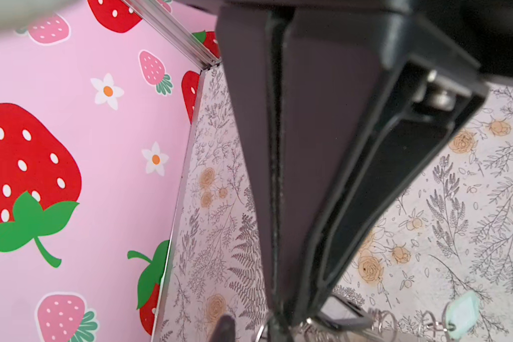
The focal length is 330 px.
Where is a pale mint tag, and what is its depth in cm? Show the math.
Pixel: (462, 313)
Endpoints: (447, 327), (480, 300)
Span in the image = √((480 - 447)² + (327 - 300)²) = 43 px
Physical span ≈ 4.1 cm
Distance = focal length × physical span / span in the image = 330 × 4.1 / 43 = 31.5 cm
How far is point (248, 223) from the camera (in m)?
0.533
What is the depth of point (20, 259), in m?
0.451
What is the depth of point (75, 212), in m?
0.522
